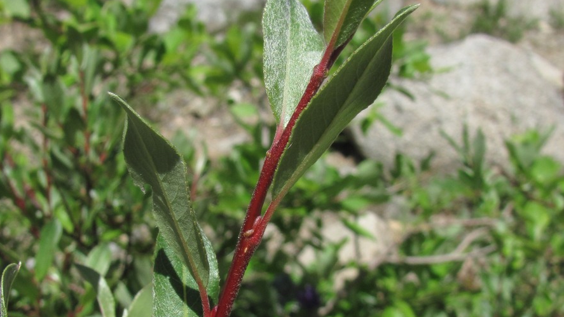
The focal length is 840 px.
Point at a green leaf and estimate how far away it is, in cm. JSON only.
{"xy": [165, 190], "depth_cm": 19.3}
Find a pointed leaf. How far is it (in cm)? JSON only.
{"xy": [338, 105], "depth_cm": 18.0}
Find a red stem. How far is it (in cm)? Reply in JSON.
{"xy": [245, 246], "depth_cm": 19.6}
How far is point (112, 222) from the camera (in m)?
0.618
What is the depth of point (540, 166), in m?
0.775
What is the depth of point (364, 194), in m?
0.678
